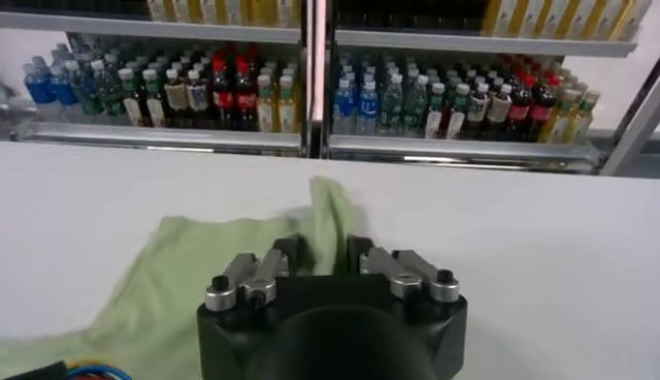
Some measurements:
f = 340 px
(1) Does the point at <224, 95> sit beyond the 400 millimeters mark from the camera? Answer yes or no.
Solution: yes
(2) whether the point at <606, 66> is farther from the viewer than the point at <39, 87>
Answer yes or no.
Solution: yes
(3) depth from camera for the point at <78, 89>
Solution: approx. 663 millimeters
